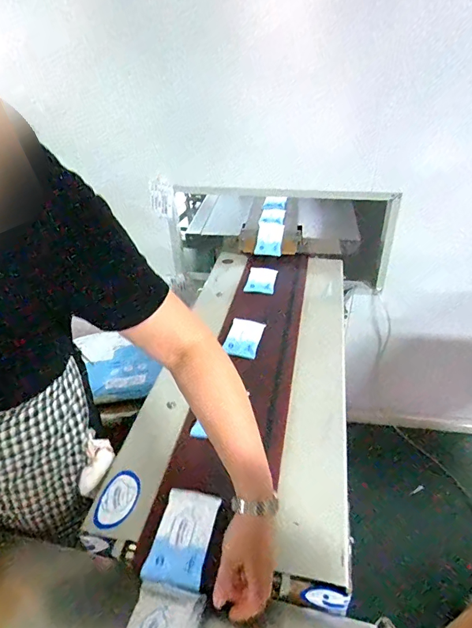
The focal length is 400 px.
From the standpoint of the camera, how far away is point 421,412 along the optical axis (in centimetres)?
225.0

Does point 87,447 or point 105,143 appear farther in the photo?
point 105,143

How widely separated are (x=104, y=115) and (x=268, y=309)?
2.960ft

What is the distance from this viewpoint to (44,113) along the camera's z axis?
1449 mm

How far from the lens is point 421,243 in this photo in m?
1.325

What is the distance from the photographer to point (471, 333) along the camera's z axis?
171.7 centimetres

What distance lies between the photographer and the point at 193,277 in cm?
173.4

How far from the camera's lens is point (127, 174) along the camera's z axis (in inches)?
60.75

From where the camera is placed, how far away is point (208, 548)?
613 mm

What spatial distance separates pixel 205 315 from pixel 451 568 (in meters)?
0.982

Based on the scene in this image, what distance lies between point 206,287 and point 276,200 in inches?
26.63

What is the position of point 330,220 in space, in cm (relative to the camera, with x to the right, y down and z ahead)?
(37.4, -36.9, 158.5)

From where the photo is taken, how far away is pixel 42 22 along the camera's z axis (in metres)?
1.319

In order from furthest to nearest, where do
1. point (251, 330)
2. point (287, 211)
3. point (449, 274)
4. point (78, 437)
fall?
point (287, 211) → point (449, 274) → point (251, 330) → point (78, 437)

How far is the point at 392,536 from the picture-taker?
3.753 ft

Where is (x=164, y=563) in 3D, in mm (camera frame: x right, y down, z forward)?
(-108, 378, 605)

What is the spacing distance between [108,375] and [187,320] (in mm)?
874

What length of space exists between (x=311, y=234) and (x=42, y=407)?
1.231 metres

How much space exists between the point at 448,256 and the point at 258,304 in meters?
0.619

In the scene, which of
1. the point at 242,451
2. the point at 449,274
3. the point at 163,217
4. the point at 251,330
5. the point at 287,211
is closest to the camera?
the point at 242,451

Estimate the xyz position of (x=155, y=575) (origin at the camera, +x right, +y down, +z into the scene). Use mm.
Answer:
(-121, 393, 601)

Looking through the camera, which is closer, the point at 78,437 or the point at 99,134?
the point at 78,437

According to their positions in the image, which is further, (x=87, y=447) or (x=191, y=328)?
(x=87, y=447)
